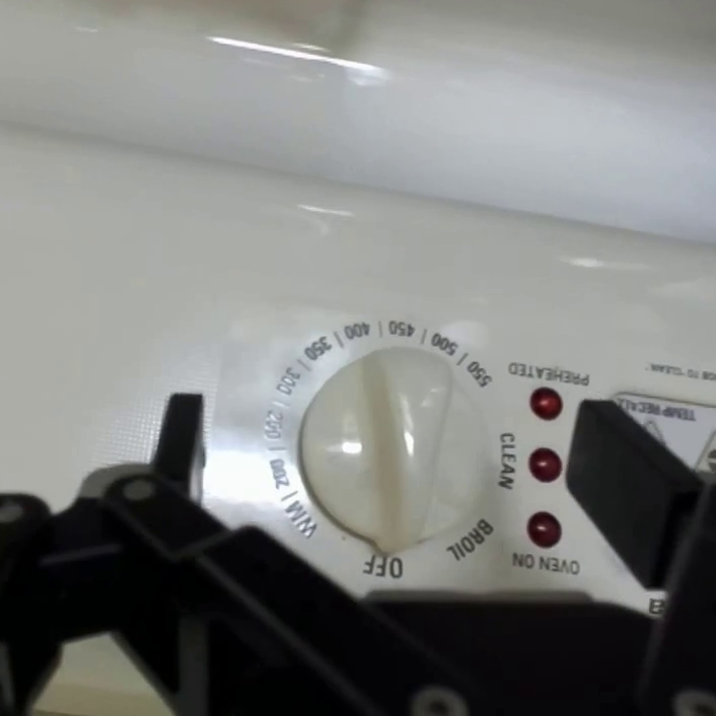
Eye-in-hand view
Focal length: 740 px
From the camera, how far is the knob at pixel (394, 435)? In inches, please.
Approx. 8.0 in
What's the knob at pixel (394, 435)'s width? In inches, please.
Approx. 2.1 in
